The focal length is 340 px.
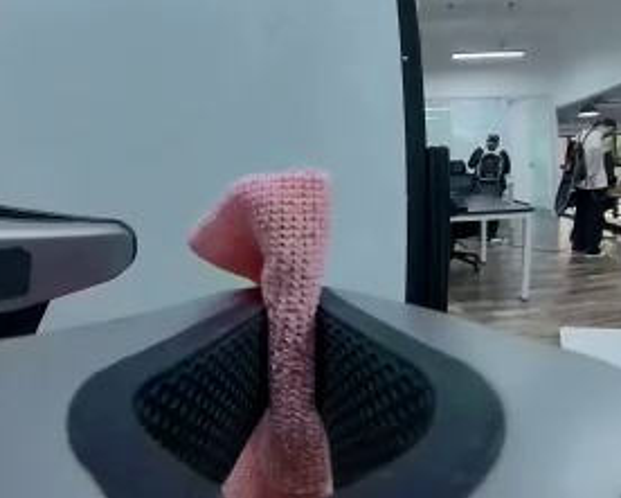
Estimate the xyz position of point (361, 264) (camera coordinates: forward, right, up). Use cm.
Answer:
(35.6, 5.1, -1.7)

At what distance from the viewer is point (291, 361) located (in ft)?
0.328

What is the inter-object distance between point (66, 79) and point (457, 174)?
149.55 inches

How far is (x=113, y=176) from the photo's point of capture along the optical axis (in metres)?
0.394

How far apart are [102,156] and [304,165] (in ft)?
0.892

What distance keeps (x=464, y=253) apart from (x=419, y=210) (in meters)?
3.497

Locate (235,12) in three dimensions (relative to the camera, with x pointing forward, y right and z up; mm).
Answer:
(316, -88, 263)

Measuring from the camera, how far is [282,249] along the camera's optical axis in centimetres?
9.2

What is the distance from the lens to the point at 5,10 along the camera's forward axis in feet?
1.235

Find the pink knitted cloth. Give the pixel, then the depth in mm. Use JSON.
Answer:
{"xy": [277, 307], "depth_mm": 95}

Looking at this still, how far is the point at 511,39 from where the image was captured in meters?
3.941

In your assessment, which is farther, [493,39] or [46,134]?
[493,39]

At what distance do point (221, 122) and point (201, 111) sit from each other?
0.097ft

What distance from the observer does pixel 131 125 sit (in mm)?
372

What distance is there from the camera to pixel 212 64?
0.337 metres

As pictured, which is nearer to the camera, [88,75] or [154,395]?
[154,395]

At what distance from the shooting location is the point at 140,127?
371mm

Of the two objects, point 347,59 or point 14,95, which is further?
point 14,95
